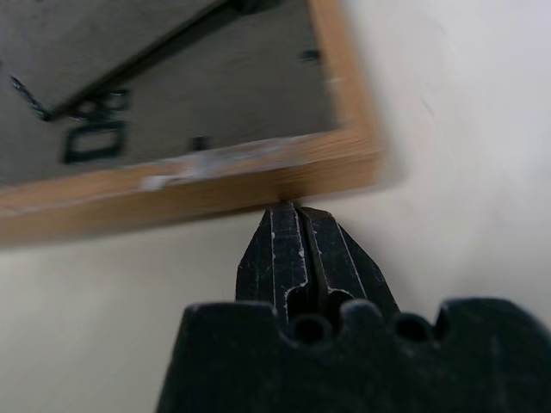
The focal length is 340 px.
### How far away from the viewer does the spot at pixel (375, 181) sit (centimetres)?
about 10.4 centimetres

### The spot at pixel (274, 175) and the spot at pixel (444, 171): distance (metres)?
about 0.056 metres

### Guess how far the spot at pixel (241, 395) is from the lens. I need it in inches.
about 1.7 inches

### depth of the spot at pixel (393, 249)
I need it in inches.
about 3.9 inches

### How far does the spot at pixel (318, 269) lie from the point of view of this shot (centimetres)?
about 7.0 centimetres

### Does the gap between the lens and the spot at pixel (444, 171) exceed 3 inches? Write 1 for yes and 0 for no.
1

